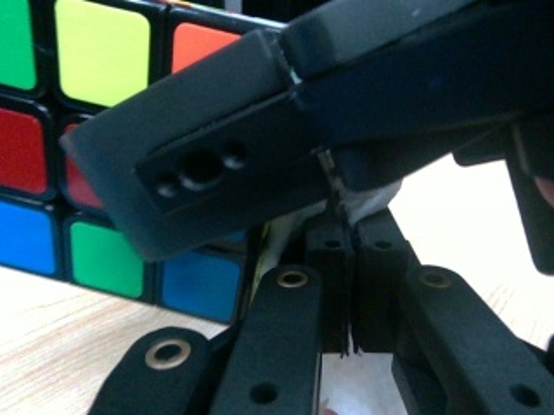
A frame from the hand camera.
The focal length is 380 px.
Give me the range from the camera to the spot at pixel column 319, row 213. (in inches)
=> Depth: 4 inches.
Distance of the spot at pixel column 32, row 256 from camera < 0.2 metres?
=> yes
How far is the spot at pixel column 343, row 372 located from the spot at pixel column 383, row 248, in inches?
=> Somewhere around 4 inches.
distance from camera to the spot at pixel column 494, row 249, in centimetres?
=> The spot at pixel column 494, row 249 sits about 26 centimetres away.
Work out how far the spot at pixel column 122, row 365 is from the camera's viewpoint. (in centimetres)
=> 7 centimetres or so.
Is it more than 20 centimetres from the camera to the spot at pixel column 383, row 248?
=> no
